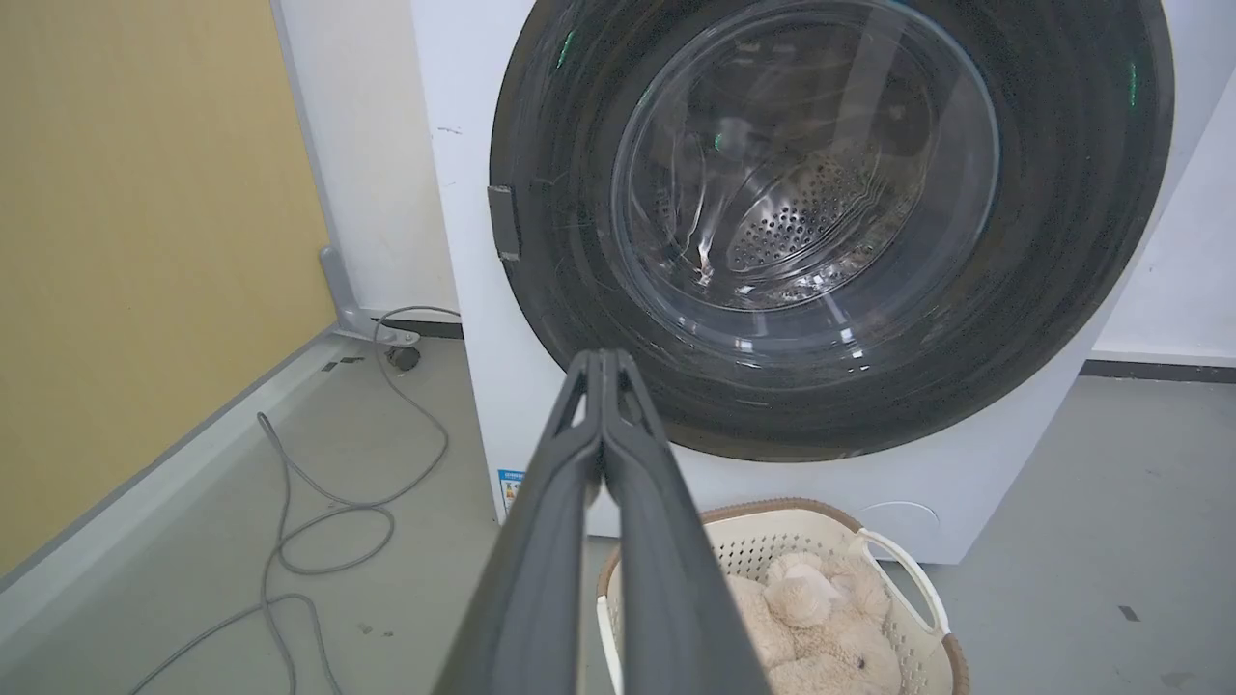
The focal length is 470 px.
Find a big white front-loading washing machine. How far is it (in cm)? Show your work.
Pixel: (808, 196)
Endpoints: (456, 281), (1119, 281)
Apparent size = 1119 - 456 = 663 px
Physical size ≈ 55.2 cm
Depth = focal length × physical size / apparent size = 470 × 55.2 / 663 = 39.1 cm
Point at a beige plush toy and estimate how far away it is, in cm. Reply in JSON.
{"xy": [813, 616], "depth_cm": 43.9}
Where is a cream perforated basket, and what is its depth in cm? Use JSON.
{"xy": [766, 529], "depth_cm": 53.5}
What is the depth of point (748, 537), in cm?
53.2
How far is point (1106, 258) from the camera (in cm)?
33.5
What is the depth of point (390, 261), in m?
1.076
